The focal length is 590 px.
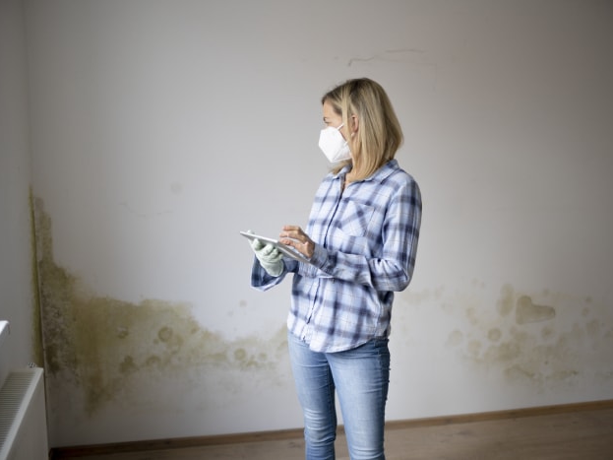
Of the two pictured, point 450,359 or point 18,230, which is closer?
point 18,230

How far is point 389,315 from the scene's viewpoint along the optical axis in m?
1.61

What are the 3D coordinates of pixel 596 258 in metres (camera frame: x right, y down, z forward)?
(1.39, 0.14, 2.80)

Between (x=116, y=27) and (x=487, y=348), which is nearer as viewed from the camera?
(x=116, y=27)

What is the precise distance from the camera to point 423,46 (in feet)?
8.12

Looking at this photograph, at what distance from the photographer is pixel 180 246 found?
2.35 metres

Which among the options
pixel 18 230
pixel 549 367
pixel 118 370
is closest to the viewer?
pixel 18 230

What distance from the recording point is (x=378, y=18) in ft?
7.91

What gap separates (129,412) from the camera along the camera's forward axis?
7.84ft

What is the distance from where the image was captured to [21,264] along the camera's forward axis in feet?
6.49

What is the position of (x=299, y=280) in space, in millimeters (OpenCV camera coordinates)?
(-20, 142, 1658)

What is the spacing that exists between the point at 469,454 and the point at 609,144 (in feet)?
5.12

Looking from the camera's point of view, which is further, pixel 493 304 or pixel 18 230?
pixel 493 304

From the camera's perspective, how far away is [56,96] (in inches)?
85.2

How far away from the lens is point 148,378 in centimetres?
239

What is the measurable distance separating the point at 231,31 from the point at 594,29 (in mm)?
1650

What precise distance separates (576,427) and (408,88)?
173 cm

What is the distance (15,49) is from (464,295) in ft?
6.69

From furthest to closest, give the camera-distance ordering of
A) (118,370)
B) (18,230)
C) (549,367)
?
(549,367)
(118,370)
(18,230)

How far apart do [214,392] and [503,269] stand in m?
1.40

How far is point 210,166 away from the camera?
233 centimetres

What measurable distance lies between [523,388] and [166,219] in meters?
1.84

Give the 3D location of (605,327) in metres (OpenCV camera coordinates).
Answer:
(1.46, 0.48, 2.85)
